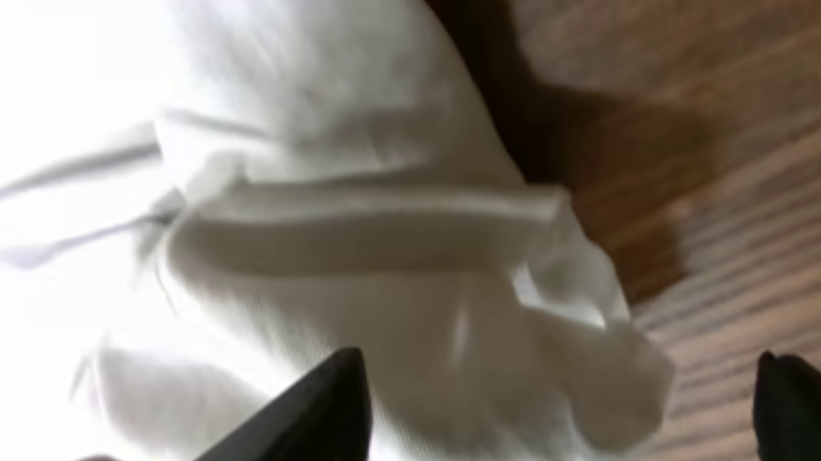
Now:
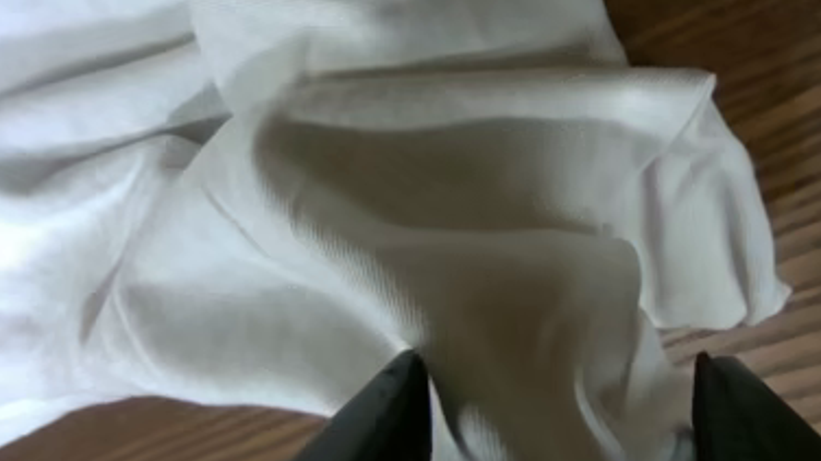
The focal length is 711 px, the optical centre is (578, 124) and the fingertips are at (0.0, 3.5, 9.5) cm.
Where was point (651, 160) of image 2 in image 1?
[521, 261]
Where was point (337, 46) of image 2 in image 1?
[263, 166]
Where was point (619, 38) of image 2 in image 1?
[511, 155]
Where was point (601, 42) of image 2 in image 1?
[490, 160]
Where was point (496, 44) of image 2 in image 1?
[392, 165]
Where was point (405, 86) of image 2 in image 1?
[316, 198]
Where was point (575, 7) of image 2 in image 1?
[462, 134]
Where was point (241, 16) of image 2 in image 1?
[187, 141]
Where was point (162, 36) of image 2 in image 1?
[143, 140]
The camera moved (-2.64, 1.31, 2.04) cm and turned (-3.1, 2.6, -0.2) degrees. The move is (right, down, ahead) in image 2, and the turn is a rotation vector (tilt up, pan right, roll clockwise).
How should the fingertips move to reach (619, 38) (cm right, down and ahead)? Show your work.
Same point in image 1: (511, 155)
Lens distortion: small
Corrected for the turn = (511, 155) rotated by (3.1, -2.6, 0.2) degrees = (478, 116)
Disparity in x = 478 - 619 = -141 px
Pixels from centre = 478 - 578 = -100 px
Depth = (focal length * move right - pixels from centre * move ahead) / disparity = (711 * (-2.64) - (-100) * 2.04) / (-141) = (-1877.04 - (-204)) / (-141) = -1673.04 / (-141) = 11.9 cm
Right of the camera = (x - centre x) * depth / focal length = (619 - 578) * 11.9 / 711 = 0.7 cm
Down from the camera = (y - centre y) * depth / focal length = (38 - 124) * 11.9 / 711 = -1.4 cm
From the fingertips = (right, down, depth) - fingertips = (0.7, -1.4, 11.9) - (0.0, 3.5, 9.5) = (0.7, -4.9, 2.4) cm
Would closing now pinch that exact spot? no
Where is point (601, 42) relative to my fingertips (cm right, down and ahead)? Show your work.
Same point in image 1: (490, 160)
Lens distortion: small
Corrected for the turn = (490, 160) rotated by (3.1, -2.6, 0.2) degrees = (457, 121)
Disparity in x = 457 - 601 = -144 px
Pixels from centre = 457 - 578 = -121 px
Depth = (focal length * move right - pixels from centre * move ahead) / disparity = (711 * (-2.64) - (-121) * 2.04) / (-144) = (-1877.04 - (-246.84)) / (-144) = -1630.2 / (-144) = 11.3 cm
Right of the camera = (x - centre x) * depth / focal length = (601 - 578) * 11.3 / 711 = 0.4 cm
Down from the camera = (y - centre y) * depth / focal length = (42 - 124) * 11.3 / 711 = -1.3 cm
From the fingertips = (right, down, depth) - fingertips = (0.4, -1.3, 11.3) - (0.0, 3.5, 9.5) = (0.4, -4.8, 1.8) cm
Would closing now pinch that exact spot? no
